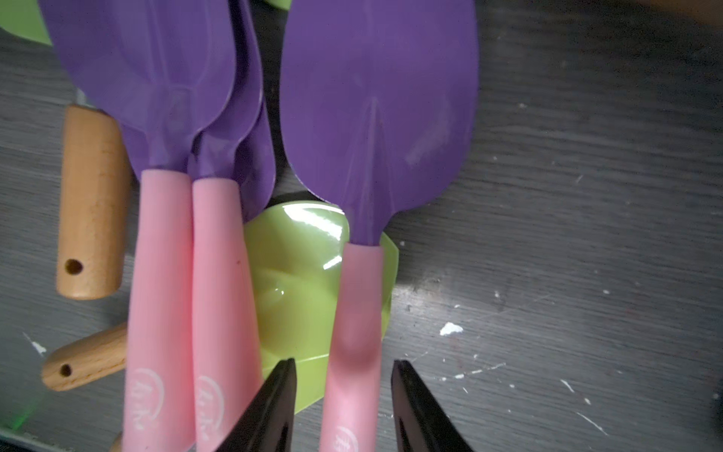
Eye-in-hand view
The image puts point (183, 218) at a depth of 3.9in.
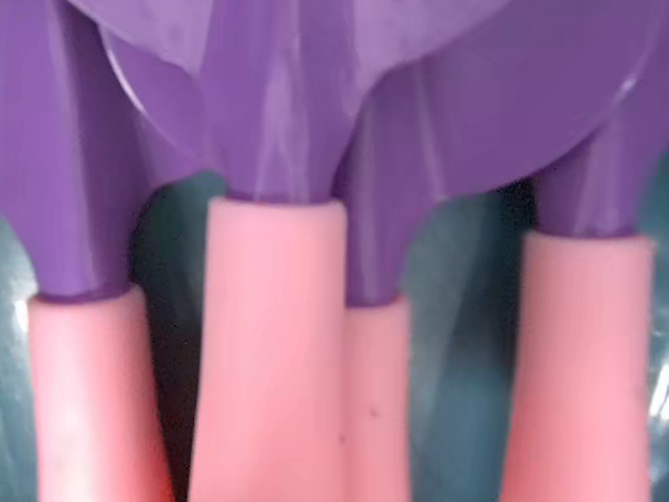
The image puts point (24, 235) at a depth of 3.4in.
